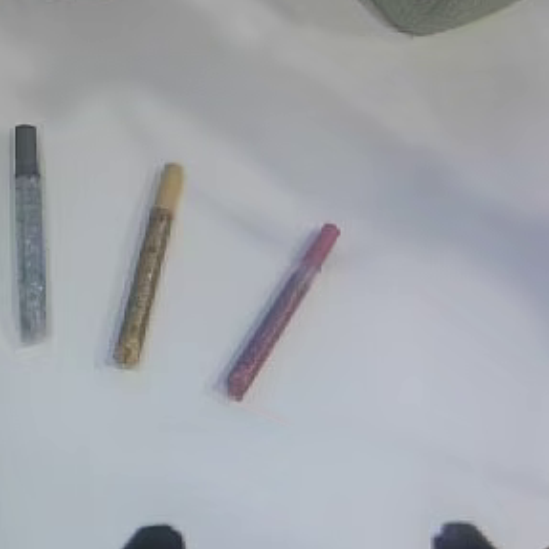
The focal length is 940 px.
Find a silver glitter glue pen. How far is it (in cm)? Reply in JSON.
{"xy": [29, 186], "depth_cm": 52.6}
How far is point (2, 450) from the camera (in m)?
0.48
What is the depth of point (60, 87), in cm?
56.4
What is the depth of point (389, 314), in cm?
58.2
